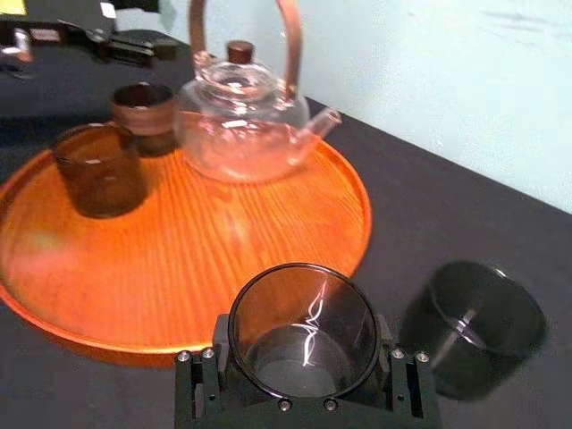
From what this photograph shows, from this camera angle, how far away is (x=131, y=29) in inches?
34.14

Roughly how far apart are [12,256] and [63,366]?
0.112 meters

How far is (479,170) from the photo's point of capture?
429 mm

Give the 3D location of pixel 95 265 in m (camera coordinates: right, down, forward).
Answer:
(-0.148, 0.035, 0.268)

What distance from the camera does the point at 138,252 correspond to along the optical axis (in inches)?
11.10

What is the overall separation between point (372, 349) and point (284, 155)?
221mm

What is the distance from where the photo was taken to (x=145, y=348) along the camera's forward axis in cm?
20.5

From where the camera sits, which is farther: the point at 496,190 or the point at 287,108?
the point at 496,190

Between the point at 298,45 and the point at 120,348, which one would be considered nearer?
the point at 120,348

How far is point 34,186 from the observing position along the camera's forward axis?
335mm

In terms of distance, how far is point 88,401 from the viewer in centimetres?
19.9

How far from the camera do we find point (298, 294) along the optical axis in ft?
0.639

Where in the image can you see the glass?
(302, 332)

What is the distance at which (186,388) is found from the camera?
143 millimetres

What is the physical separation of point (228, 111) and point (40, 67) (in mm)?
470

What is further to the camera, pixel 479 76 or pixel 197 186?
pixel 479 76

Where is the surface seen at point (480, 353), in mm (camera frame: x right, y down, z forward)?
(100, 69, 181)
